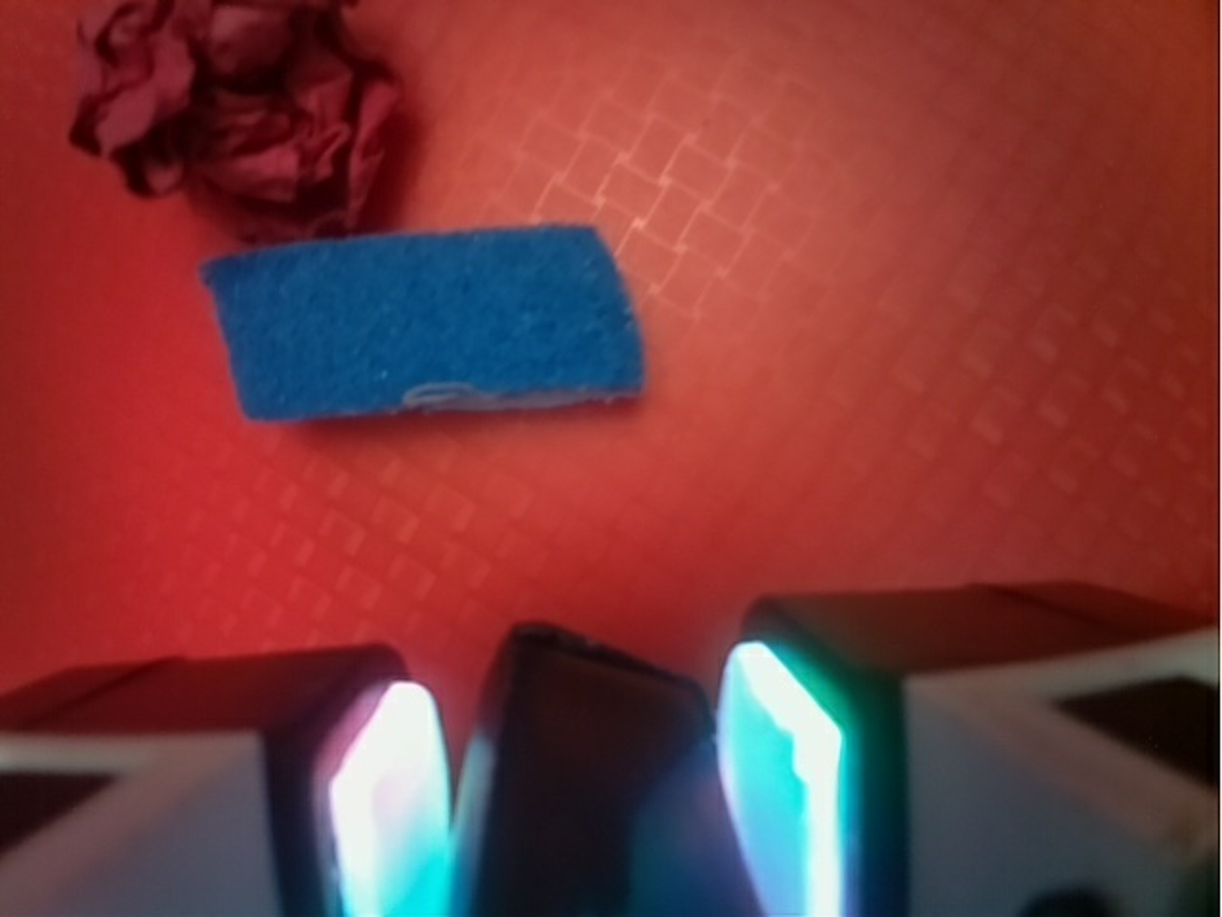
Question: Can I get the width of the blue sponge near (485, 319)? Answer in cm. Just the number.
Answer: 2.5

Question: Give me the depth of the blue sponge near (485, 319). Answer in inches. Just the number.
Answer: 3.5

